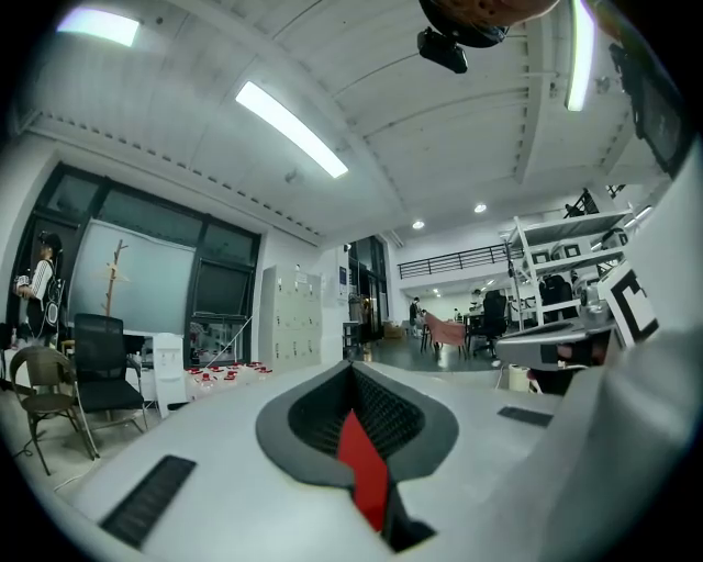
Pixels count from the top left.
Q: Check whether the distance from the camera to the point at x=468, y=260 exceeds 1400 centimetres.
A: Nope.
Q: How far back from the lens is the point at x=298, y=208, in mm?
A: Approx. 2587 millimetres.
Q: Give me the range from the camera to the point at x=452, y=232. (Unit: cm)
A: Approx. 628.2 centimetres.
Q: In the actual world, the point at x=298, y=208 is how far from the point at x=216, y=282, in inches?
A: Approx. 68.7 inches.
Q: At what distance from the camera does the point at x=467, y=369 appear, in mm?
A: Approx. 1828 millimetres.
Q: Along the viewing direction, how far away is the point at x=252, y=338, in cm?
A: Approx. 223.9 centimetres.
